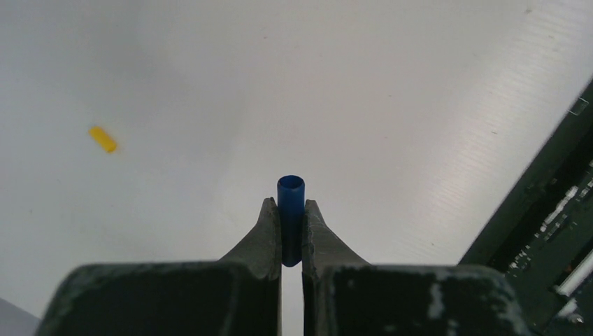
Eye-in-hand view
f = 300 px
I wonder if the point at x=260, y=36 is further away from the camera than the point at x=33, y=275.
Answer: no
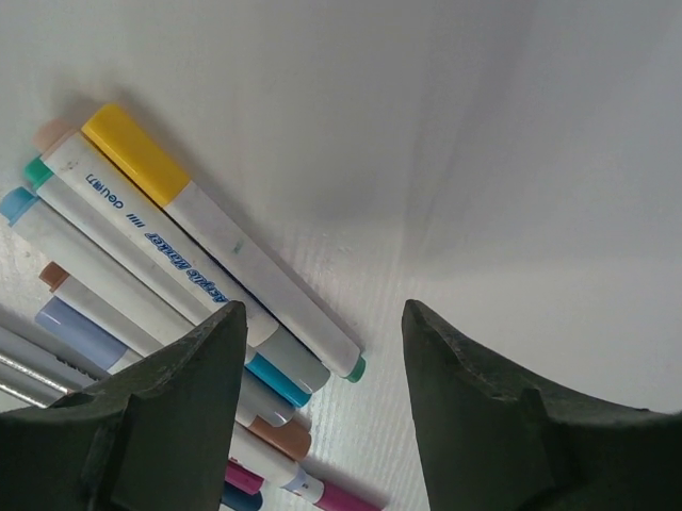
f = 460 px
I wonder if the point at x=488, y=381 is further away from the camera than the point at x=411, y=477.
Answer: no
